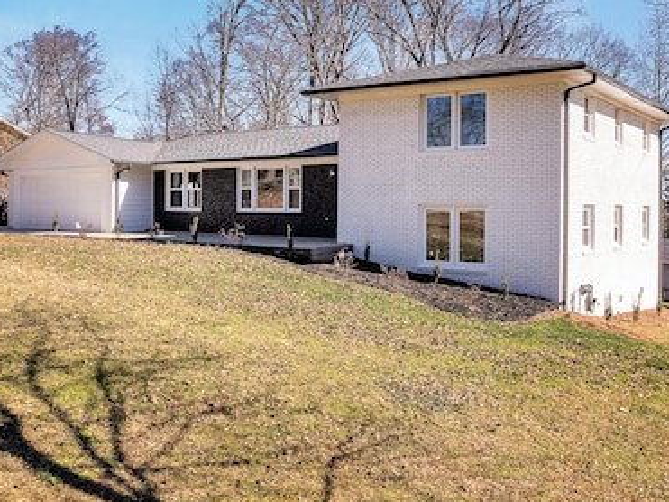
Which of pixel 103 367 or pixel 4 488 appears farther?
pixel 103 367

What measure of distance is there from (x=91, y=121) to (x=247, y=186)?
2594 cm

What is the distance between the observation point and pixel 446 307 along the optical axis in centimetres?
1217

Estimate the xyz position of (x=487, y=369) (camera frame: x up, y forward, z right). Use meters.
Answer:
(-1.48, 8.14, 1.94)

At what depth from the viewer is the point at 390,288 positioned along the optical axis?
43.4 ft

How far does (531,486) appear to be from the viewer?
4987 millimetres

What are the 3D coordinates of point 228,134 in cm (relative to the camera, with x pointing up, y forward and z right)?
(451, 2404, -411)

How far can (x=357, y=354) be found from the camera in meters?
7.98

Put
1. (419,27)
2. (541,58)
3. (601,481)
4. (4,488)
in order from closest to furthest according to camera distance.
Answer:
(4,488), (601,481), (541,58), (419,27)

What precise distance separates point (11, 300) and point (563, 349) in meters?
7.86

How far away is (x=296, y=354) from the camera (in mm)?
7558

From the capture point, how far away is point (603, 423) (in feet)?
21.6

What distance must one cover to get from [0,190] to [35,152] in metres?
7.68

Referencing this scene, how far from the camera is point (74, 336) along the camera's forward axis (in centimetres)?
705

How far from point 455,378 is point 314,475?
3167 millimetres

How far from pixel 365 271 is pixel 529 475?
403 inches

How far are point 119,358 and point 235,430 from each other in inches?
73.0

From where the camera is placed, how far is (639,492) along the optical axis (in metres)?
5.07

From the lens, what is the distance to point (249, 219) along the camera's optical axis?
2041 cm

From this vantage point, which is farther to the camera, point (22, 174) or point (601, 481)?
point (22, 174)

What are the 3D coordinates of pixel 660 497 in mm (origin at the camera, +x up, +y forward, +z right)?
(-1876, 5006, 2502)

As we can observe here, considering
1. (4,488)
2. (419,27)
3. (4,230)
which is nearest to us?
(4,488)

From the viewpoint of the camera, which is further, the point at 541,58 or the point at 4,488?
the point at 541,58
